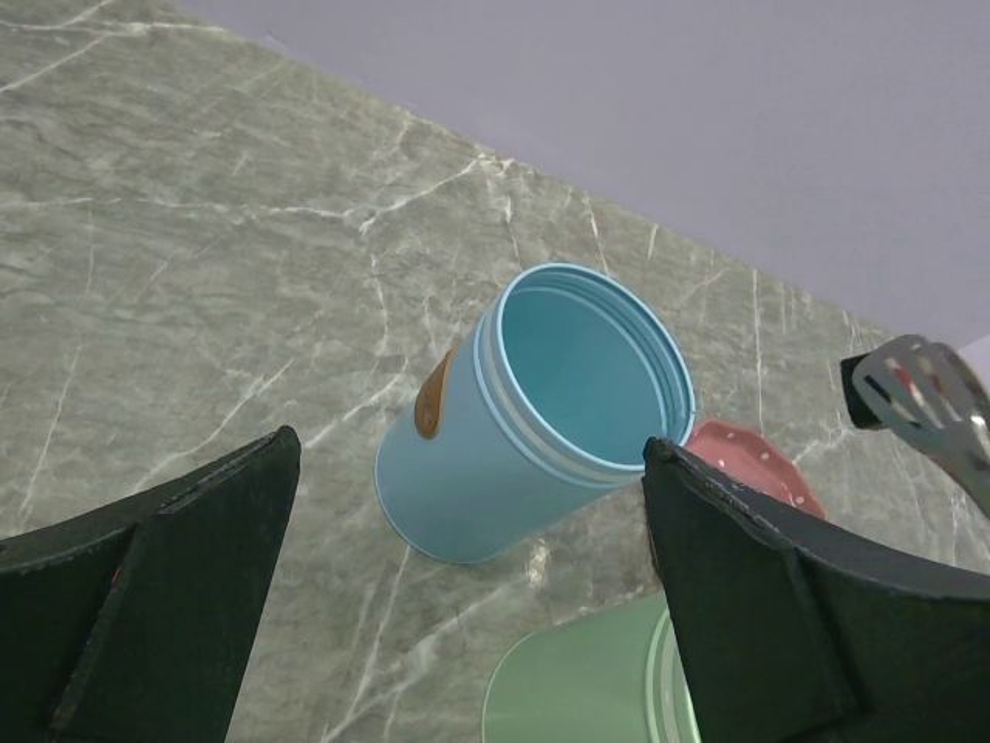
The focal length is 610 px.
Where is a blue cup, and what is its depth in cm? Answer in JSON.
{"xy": [531, 421], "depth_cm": 23.2}
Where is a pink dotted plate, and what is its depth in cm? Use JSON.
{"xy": [730, 448], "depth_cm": 51.1}
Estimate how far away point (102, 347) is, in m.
0.320
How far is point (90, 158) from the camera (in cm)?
37.0
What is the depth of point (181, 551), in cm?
9.5
